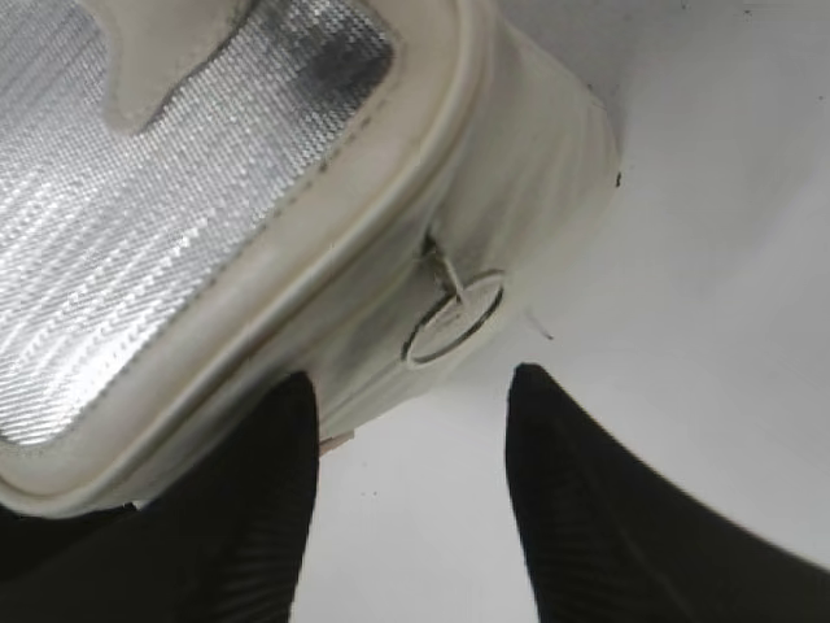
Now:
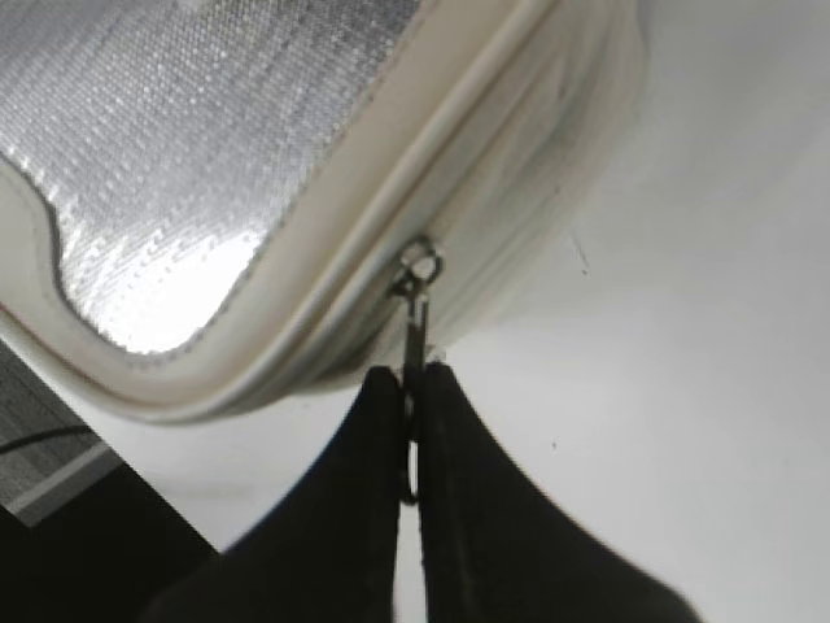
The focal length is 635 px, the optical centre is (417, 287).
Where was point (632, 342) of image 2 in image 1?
hidden
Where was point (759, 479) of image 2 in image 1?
hidden
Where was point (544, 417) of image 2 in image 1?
[486, 472]
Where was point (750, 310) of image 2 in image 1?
[682, 386]
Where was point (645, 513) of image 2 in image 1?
hidden
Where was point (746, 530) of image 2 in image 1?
hidden
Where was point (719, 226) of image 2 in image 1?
[656, 302]
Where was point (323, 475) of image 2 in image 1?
on the gripper
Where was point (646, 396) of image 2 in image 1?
hidden
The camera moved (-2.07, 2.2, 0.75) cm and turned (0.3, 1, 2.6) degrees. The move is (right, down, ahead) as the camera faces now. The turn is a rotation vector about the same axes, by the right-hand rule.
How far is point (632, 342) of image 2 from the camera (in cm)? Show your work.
In image 1: hidden, so can't triangulate
Depth ≈ 21.6 cm
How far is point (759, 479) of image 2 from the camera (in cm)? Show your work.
In image 1: hidden, so can't triangulate
Depth ≈ 20.5 cm
